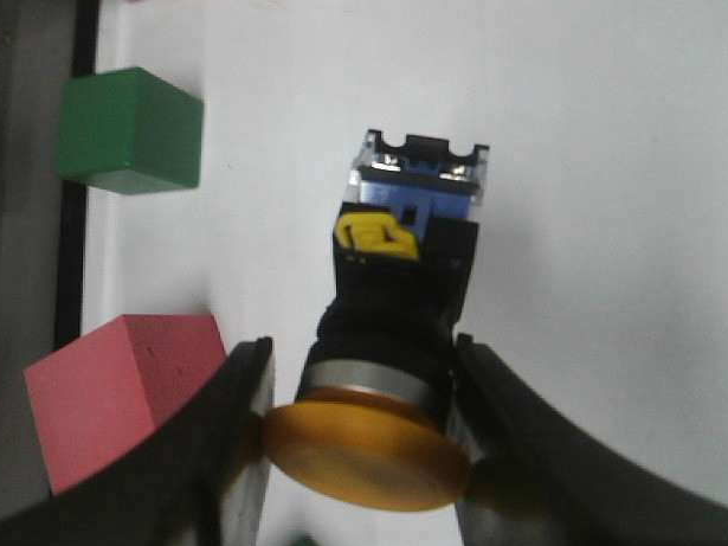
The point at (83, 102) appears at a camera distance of 272 mm.
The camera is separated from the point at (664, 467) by 211 mm.
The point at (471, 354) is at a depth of 106 mm.
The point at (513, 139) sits 242 mm from the camera.
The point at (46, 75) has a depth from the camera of 307 mm.
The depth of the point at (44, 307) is 310 mm.
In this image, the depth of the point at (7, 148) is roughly 283 mm.
